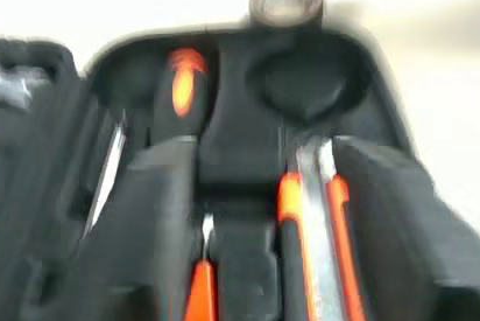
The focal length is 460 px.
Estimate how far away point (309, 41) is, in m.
0.23
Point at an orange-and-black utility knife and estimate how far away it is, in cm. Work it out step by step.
Position in the image: (180, 109)
Edges: (157, 94), (207, 99)
Apparent span = sqrt((207 - 157)**2 + (99 - 94)**2) = 50 px
Actual span ~ 2.4 cm
Depth = focal length * actual span / apparent span = 460 * 2.4 / 50 = 22.1 cm
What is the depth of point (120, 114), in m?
0.21
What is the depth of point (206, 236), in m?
0.16
